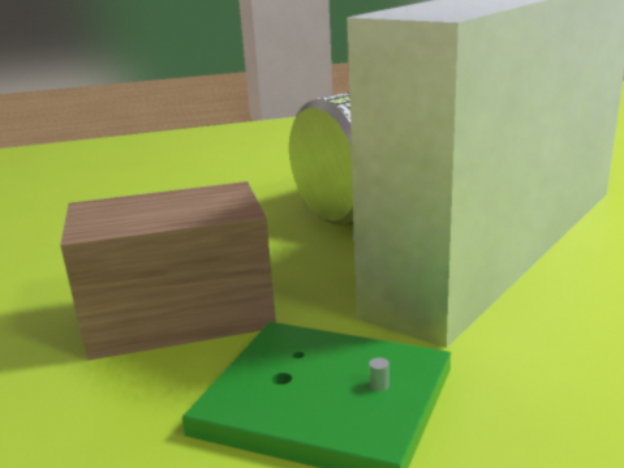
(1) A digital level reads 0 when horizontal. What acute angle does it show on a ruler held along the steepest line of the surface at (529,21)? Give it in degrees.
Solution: 90
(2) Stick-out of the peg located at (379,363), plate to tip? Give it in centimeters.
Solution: 1
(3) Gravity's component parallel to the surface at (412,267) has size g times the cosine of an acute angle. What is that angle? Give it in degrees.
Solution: 0
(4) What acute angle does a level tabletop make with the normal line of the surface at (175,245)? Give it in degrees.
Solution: 0
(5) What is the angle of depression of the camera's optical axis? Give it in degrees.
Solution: 23
